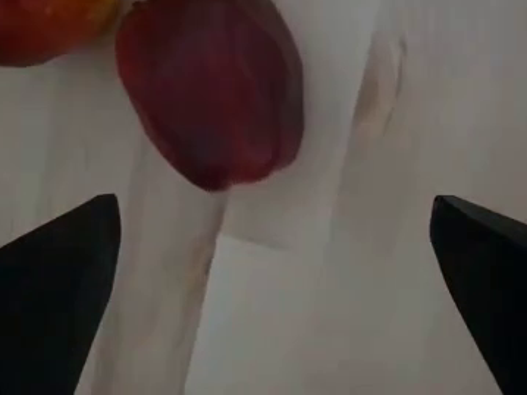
1. Compared with the jaws, is the dark maroon apple on the left or the right?
(1) right
(2) left
2
2. how far ahead of the gripper tips is the dark maroon apple along its axis
(1) 5 cm
(2) 8 cm
(3) 13 cm
1
